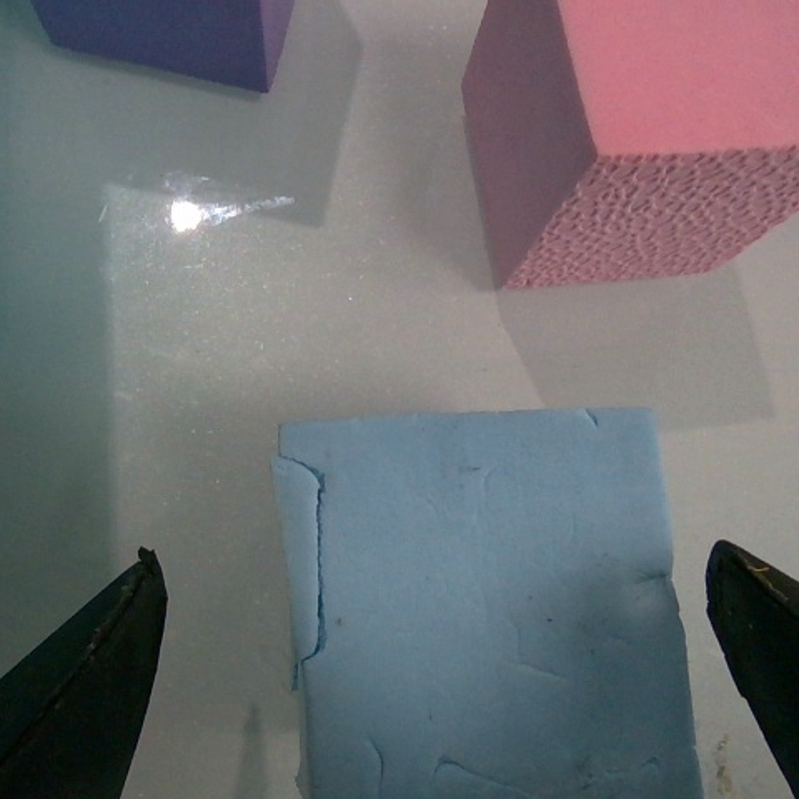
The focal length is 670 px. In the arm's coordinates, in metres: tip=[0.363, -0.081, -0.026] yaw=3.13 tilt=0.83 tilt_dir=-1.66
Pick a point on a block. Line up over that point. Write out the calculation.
Block: at (488, 633)
Where the gripper would land: (415, 549)
Offset right in the image ≈ 0.009 m
Offset up in the image ≈ -0.012 m
Image right, in the arm's axes = (cos(yaw), sin(yaw)) = (cos(3.13), sin(3.13)) = (-1.000, 0.012)
Image up, in the arm's axes = (-sin(yaw), cos(yaw)) = (-0.012, -1.000)
Move = offset right × image right + offset up × image up = 0.009 × (-1.000, 0.012) + (-0.012) × (-0.012, -1.000) = (-0.009, 0.012) m
New position = tip + move = (0.363, -0.081) + (-0.009, 0.012) = (0.354, -0.069) m
Distance to move = √((-0.009)² + 0.012²) = 0.015 m
Lined up before the move (within 0.02 m)? 0.015 < 0.02, so yes
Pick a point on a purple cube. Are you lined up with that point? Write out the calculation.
Purple cube: at (212, 40)
Where the gripper would land: (415, 549)
Offset right in the image ≈ -0.045 m
Offset up in the image ≈ 0.126 m
Image right, in the arm's axes = (cos(yaw), sin(yaw)) = (cos(3.13), sin(3.13)) = (-1.000, 0.012)
Image up, in the arm's axes = (-sin(yaw), cos(yaw)) = (-0.012, -1.000)
Move = offset right × image right + offset up × image up = -0.045 × (-1.000, 0.012) + 0.126 × (-0.012, -1.000) = (0.043, -0.127) m
New position = tip + move = (0.363, -0.081) + (0.043, -0.127) = (0.406, -0.208) m
Distance to move = √(0.043² + (-0.127)²) = 0.134 m
Lined up (within 0.02 m)? 0.134 ≥ 0.02, so no
